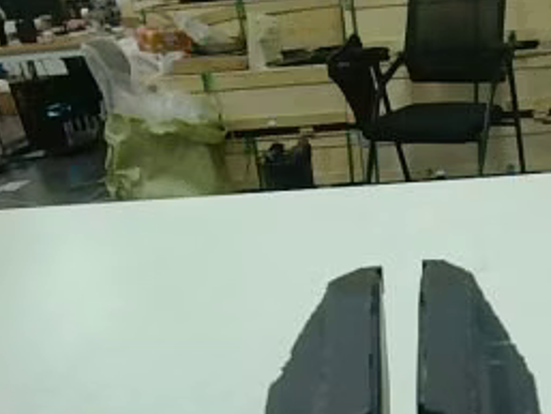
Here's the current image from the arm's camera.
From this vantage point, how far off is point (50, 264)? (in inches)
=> 20.9 inches
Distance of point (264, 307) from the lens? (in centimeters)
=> 40.3 centimeters
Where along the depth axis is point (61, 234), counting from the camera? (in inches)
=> 23.7 inches
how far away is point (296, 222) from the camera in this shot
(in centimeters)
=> 54.9 centimeters
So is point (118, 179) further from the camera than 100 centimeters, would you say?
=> Yes
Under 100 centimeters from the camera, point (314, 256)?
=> Yes
